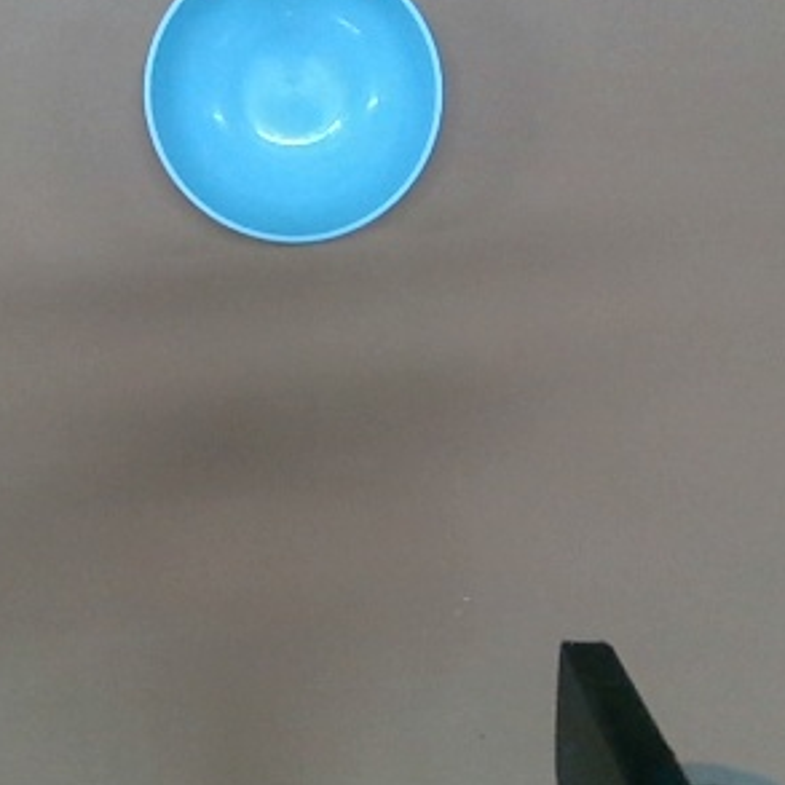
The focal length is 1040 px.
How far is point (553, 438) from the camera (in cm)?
57.0
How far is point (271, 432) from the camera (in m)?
0.563
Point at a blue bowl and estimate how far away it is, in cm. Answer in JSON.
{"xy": [293, 60], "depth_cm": 50.0}
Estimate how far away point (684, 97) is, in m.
0.530
